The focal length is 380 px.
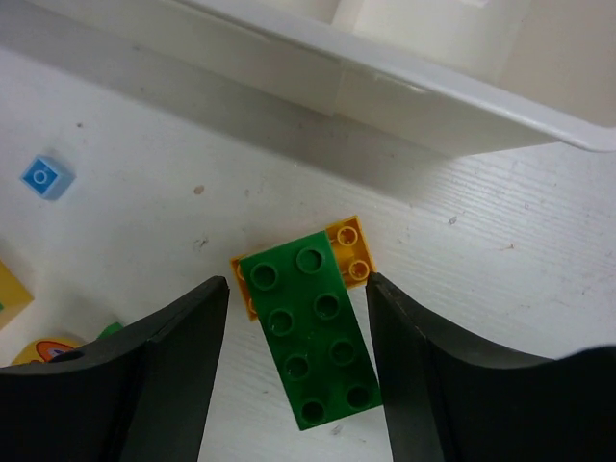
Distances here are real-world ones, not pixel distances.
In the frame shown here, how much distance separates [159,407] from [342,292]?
67 mm

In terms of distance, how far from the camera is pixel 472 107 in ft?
0.33

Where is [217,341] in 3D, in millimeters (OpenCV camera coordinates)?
(-32, 37, 132)

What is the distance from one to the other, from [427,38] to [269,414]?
0.21 m

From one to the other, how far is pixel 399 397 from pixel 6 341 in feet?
0.69

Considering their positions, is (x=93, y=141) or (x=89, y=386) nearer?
(x=89, y=386)

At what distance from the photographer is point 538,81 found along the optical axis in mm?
157

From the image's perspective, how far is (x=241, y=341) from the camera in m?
0.20

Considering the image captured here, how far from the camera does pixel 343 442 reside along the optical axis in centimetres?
19.8

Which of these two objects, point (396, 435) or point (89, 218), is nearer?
point (396, 435)

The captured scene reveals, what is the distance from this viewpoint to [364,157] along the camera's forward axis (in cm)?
19.1

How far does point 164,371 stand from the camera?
0.279ft

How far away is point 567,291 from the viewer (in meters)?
0.19

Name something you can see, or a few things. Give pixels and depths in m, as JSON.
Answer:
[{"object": "green brick", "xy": [313, 337], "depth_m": 0.129}]

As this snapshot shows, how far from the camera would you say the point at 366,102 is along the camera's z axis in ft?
0.47

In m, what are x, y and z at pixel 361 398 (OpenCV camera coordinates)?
(0.018, 0.056, 0.129)

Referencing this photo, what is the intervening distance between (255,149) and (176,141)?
0.04 m

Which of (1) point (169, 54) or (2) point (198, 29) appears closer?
(2) point (198, 29)
